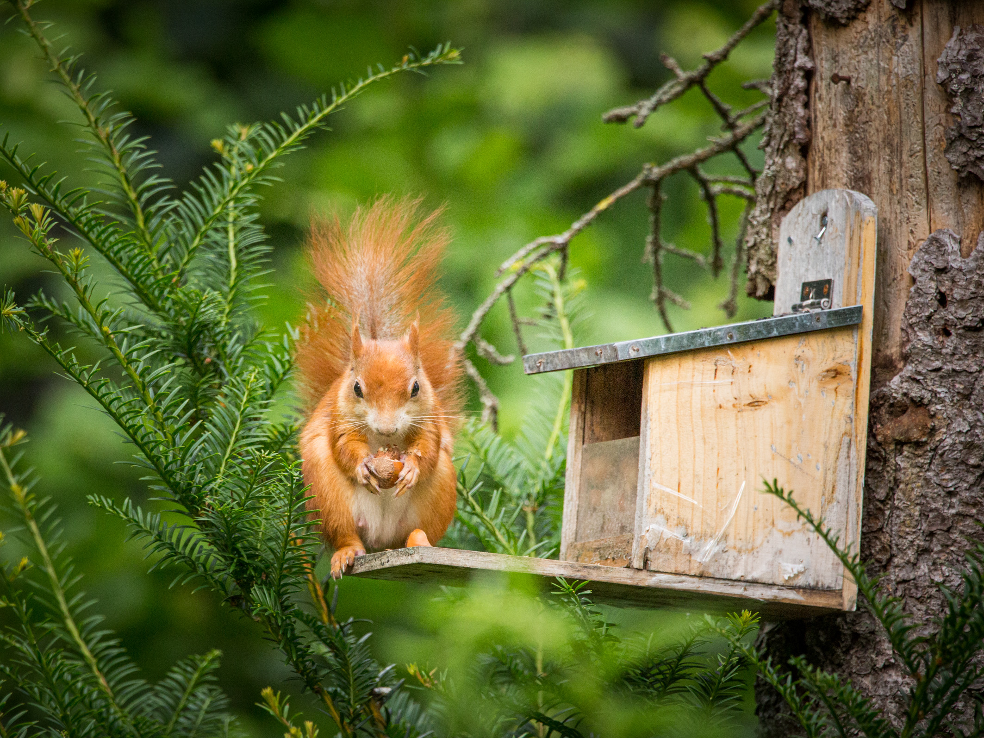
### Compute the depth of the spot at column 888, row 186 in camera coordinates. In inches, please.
About 37.5 inches.

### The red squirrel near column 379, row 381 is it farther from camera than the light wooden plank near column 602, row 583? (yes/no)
Yes.

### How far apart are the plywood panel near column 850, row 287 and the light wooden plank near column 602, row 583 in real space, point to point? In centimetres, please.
~26.2 centimetres

